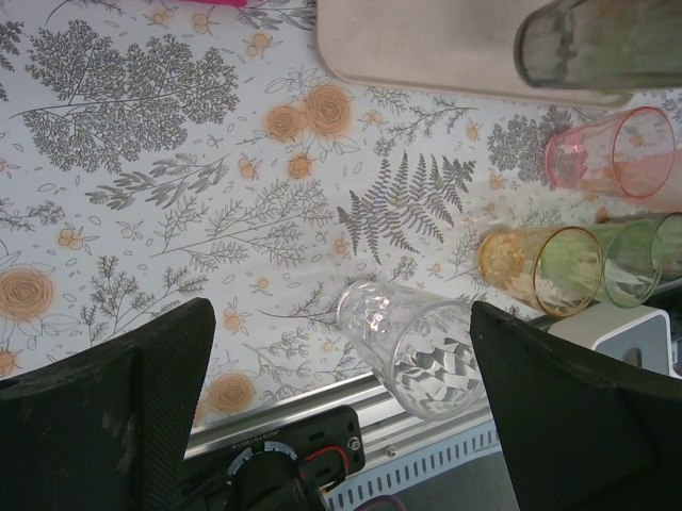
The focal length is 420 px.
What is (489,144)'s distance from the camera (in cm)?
42.9

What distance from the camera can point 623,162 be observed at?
40.9 cm

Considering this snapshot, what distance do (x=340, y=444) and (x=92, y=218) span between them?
0.986 ft

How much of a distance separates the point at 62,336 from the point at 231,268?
0.457 feet

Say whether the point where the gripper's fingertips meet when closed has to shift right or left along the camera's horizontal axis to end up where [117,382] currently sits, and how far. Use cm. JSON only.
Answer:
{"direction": "left", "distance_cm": 4.7}

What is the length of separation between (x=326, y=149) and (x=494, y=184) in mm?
188

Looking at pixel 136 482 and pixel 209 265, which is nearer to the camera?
pixel 136 482

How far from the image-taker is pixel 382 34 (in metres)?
0.371

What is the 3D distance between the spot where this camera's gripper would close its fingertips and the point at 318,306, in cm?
24.3

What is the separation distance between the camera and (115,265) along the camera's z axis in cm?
32.8

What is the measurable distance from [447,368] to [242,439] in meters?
0.213

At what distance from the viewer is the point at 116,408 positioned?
0.086m

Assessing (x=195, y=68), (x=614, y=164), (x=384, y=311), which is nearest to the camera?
(x=384, y=311)

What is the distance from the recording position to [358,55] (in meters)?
0.367

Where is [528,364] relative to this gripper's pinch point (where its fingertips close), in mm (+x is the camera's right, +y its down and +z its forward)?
(45, 8, -48)

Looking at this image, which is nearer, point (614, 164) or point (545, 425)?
point (545, 425)

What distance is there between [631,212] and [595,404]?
0.547 metres

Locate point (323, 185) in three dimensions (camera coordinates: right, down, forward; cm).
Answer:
(-1.2, -6.4, 37.6)

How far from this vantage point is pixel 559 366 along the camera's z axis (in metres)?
0.086

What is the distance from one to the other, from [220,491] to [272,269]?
0.680 ft

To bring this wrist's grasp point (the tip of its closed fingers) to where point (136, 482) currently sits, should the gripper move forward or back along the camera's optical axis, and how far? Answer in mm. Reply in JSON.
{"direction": "back", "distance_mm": 55}

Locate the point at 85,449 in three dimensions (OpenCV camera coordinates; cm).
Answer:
(-4.6, 3.6, 7.6)

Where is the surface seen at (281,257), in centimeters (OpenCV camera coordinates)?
(-4.9, 0.1, 37.2)

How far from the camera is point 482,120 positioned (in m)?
0.422

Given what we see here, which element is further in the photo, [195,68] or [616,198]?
[616,198]

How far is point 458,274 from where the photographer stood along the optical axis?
1.436ft

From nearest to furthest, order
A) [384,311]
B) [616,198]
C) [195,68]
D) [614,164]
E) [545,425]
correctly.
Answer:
[545,425]
[384,311]
[195,68]
[614,164]
[616,198]
